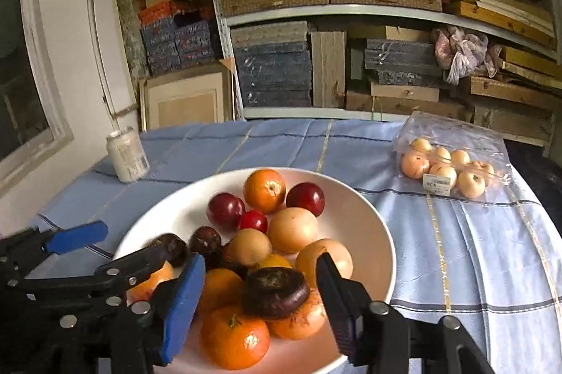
the mandarin distance from viewpoint: 137 millimeters
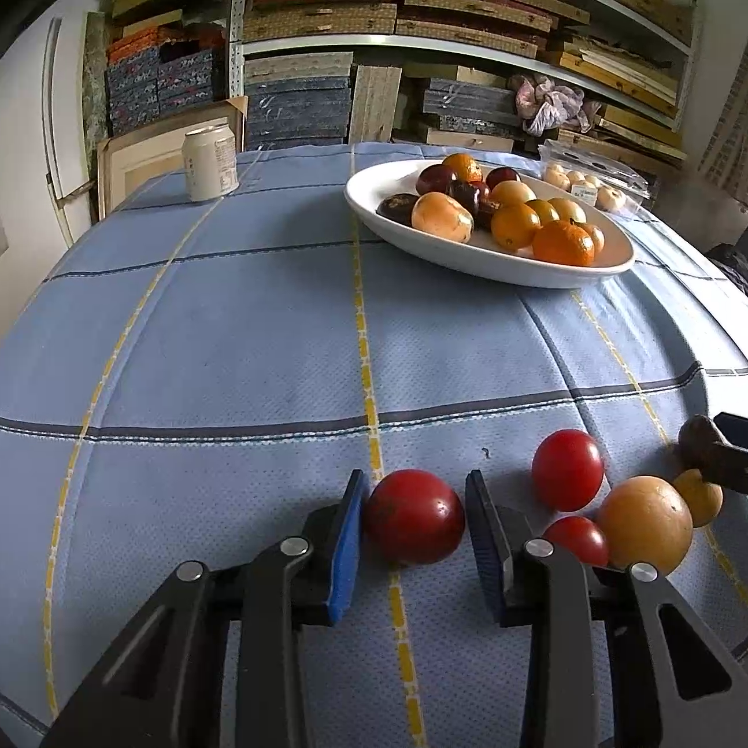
the small orange fruit at <699, 496> distance from viewpoint: 119 millimeters
